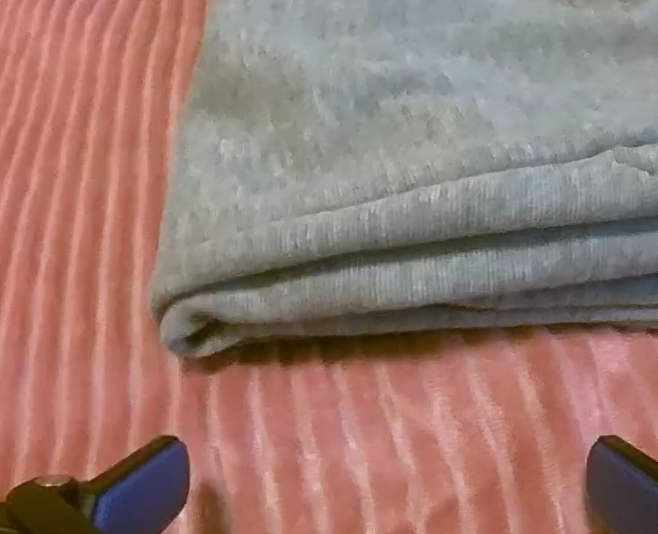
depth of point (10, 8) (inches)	14.3
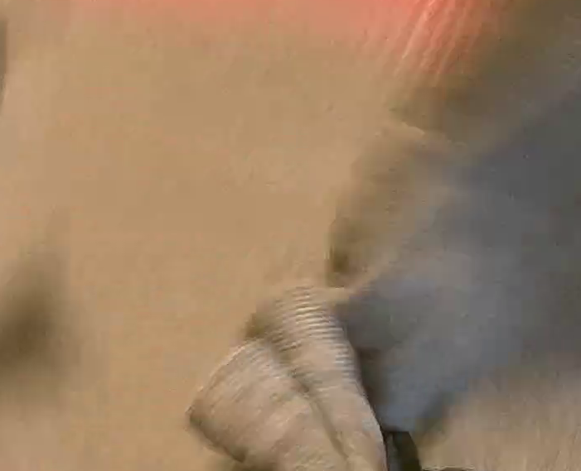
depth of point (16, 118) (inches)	10.4
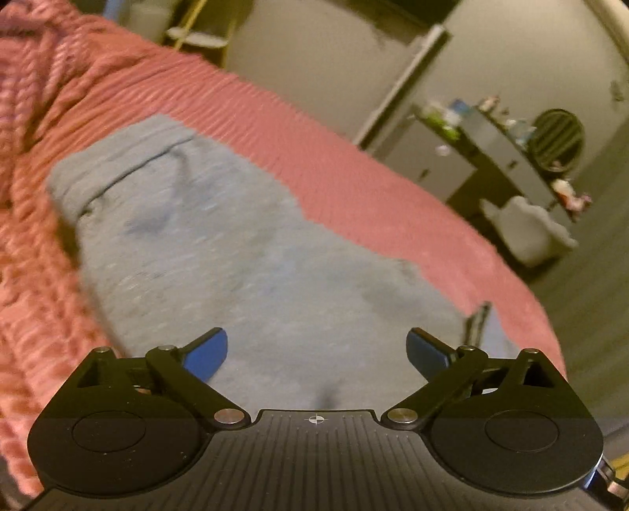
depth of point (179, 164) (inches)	7.4
